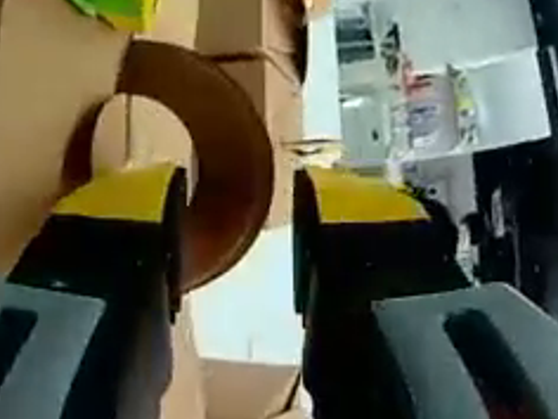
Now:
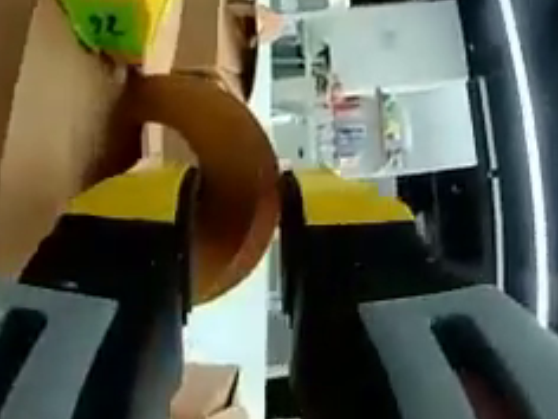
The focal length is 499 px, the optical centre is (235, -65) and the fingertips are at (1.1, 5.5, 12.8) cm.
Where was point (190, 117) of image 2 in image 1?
[185, 94]
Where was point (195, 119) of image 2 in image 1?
[190, 97]
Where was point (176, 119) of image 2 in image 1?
[173, 99]
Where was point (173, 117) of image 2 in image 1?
[171, 96]
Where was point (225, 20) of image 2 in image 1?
out of view
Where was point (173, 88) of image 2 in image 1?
[169, 58]
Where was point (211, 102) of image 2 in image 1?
[204, 74]
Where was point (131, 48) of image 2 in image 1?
[127, 9]
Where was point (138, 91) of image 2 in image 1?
[137, 64]
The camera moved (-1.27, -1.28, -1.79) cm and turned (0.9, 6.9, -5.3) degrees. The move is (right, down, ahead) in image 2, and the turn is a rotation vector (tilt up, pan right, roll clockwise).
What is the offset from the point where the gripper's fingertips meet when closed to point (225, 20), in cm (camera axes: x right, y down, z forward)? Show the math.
Same point in image 1: out of view, so can't triangulate
Estimated depth ~ 31.9 cm
Right of the camera = (x - centre x) * depth / focal length = (225 - 235) * 31.9 / 499 = -0.6 cm
Down from the camera = (y - centre y) * depth / focal length = (20 - (-65)) * 31.9 / 499 = 5.4 cm
Offset = (right, down, depth) - fingertips = (-0.6, 5.4, 31.9) - (1.1, 5.5, 12.8) = (-1.7, -0.1, 19.1) cm
Between the fingers? no
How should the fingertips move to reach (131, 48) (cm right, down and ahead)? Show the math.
Same point in image 1: (127, 9)
Lens distortion: small
Corrected for the turn = (127, 9) rotated by (-0.9, -6.9, 5.3) degrees = (55, 6)
Disparity in x = 55 - 131 = -76 px
Pixels from centre = 55 - 235 = -180 px
Depth = (focal length * move right - pixels from centre * move ahead) / disparity = (499 * (-1.27) - (-180) * (-1.79)) / (-76) = (-633.73 - 322.2) / (-76) = -955.93 / (-76) = 12.6 cm
Right of the camera ~ -2.7 cm
Down from the camera ~ 3.0 cm
Offset = (right, down, depth) - fingertips = (-2.7, 3.0, 12.6) - (1.1, 5.5, 12.8) = (-3.8, -2.5, -0.2) cm
Between the fingers? no
